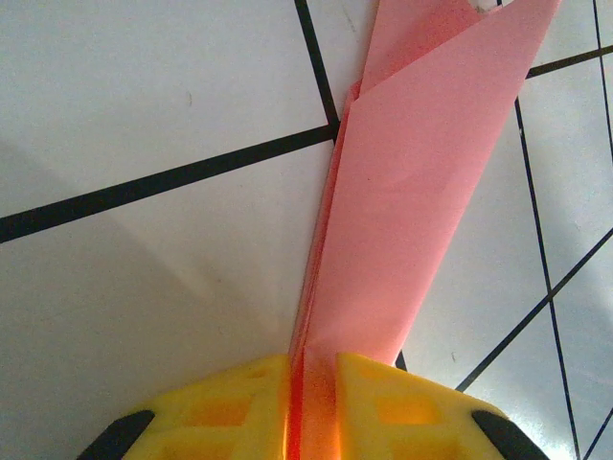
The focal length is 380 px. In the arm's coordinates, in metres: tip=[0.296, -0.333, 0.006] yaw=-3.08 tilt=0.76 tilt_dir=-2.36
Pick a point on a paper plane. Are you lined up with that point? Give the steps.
Paper plane: at (421, 192)
Going straight down, the gripper lands at: (310, 370)
Offset right in the picture ≈ 0.036 m
Offset up in the picture ≈ 0.046 m
Picture right, in the arm's axes = (cos(yaw), sin(yaw)) = (cos(-3.08), sin(-3.08)) = (-0.998, -0.062)
Picture up, in the arm's axes = (-sin(yaw), cos(yaw)) = (0.062, -0.998)
Move = offset right × picture right + offset up × picture up = 0.036 × (-0.998, -0.062) + 0.046 × (0.062, -0.998) = (-0.033, -0.048) m
New position = tip + move = (0.296, -0.333) + (-0.033, -0.048) = (0.263, -0.381) m
Distance to move = √((-0.033)² + (-0.048)²) = 0.058 m
Lined up (within 0.02 m)? 0.058 ≥ 0.02, so no
